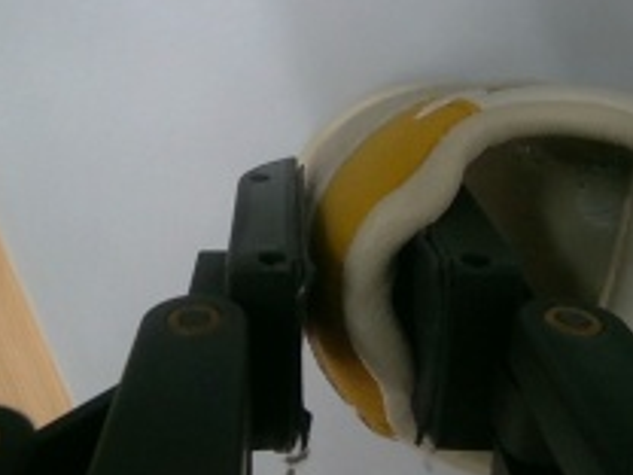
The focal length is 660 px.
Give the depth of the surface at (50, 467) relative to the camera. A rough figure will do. 6cm
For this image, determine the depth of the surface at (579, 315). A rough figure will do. 8cm
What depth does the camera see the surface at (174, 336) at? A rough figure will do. 7cm
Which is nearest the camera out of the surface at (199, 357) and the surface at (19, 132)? the surface at (199, 357)
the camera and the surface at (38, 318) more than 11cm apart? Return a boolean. true
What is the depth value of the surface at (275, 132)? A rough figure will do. 15cm
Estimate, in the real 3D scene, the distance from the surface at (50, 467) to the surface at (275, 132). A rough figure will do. 10cm
